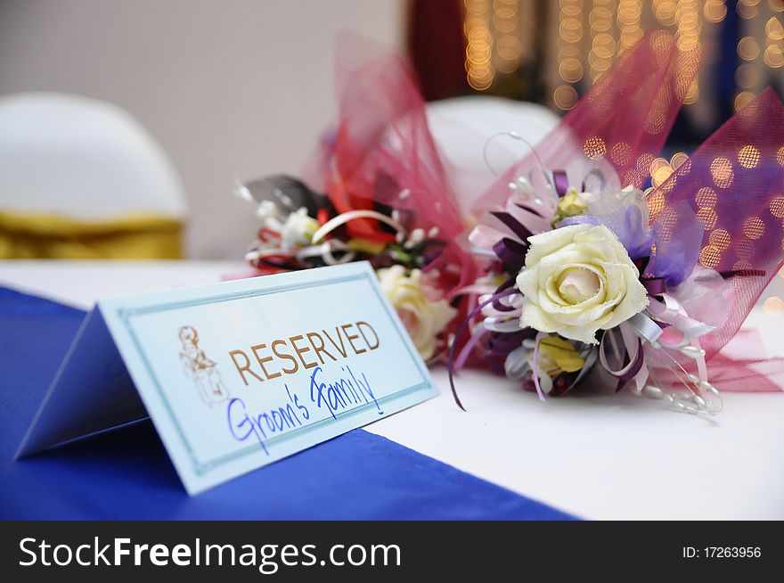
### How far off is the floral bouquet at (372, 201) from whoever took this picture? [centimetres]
approximately 65 centimetres

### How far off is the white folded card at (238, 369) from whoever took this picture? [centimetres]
approximately 48 centimetres

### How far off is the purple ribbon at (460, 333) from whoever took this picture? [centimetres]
approximately 56 centimetres

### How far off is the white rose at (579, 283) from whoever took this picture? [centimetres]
approximately 52 centimetres

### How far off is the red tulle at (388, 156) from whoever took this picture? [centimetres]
approximately 64 centimetres

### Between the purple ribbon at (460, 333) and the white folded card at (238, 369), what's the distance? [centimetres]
approximately 14 centimetres

